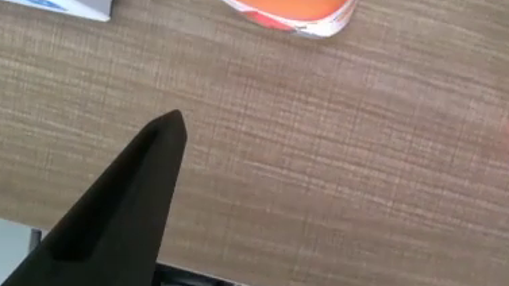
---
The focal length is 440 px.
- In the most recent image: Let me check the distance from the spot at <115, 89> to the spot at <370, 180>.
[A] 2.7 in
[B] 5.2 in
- [B] 5.2 in
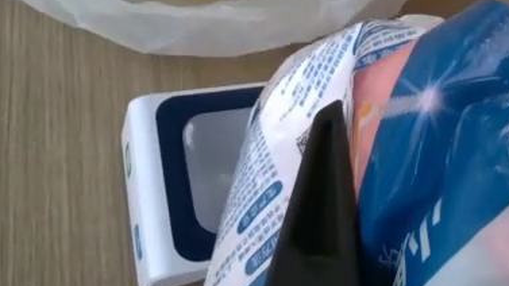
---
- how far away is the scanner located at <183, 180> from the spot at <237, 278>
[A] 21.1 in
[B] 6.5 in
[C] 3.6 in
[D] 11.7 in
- [C] 3.6 in
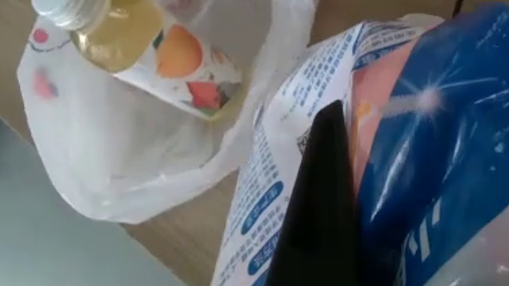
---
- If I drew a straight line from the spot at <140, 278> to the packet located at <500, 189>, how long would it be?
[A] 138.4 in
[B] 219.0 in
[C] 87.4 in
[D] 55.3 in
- [D] 55.3 in
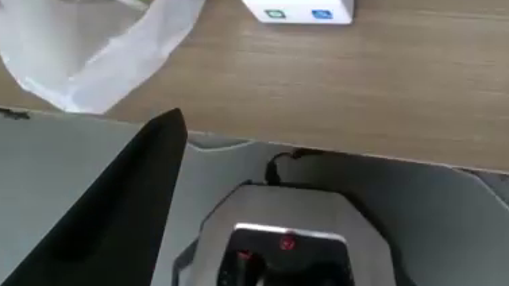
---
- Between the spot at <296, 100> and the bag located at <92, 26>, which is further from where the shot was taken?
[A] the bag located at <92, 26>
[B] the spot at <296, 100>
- [A] the bag located at <92, 26>
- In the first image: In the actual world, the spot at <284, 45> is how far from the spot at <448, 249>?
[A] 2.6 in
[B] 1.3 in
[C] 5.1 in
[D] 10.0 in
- [C] 5.1 in
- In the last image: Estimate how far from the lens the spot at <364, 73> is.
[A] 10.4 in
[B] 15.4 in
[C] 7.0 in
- [B] 15.4 in
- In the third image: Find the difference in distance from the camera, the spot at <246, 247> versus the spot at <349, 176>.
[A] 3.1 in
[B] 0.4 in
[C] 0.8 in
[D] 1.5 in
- [D] 1.5 in
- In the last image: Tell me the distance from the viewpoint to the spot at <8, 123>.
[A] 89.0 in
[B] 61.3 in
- [B] 61.3 in
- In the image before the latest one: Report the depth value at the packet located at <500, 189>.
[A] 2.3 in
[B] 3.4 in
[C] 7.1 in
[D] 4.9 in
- [A] 2.3 in
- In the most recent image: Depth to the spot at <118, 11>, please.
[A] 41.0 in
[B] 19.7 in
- [B] 19.7 in
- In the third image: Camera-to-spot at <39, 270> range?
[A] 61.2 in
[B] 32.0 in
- [A] 61.2 in
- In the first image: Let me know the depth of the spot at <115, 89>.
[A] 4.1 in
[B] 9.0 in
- [B] 9.0 in
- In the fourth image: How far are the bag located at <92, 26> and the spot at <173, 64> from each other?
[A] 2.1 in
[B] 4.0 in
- [B] 4.0 in
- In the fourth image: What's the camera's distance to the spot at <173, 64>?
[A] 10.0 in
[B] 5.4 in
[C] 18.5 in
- [C] 18.5 in
